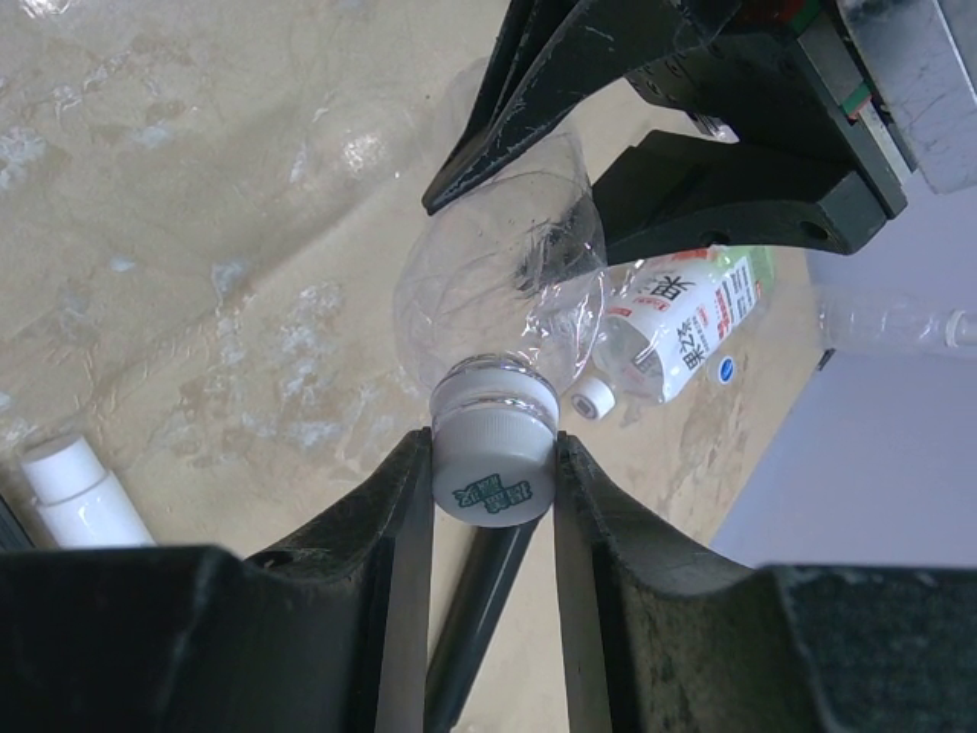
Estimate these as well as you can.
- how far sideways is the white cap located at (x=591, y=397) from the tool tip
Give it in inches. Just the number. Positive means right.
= 2.6
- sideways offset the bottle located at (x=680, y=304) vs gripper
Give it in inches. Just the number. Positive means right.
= 5.3
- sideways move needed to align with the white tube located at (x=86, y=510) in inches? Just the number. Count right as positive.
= -7.0
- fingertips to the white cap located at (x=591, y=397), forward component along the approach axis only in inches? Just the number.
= 7.3
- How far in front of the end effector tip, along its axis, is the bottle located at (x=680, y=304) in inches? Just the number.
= 9.6
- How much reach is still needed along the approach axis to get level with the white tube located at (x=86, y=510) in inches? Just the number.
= 1.5
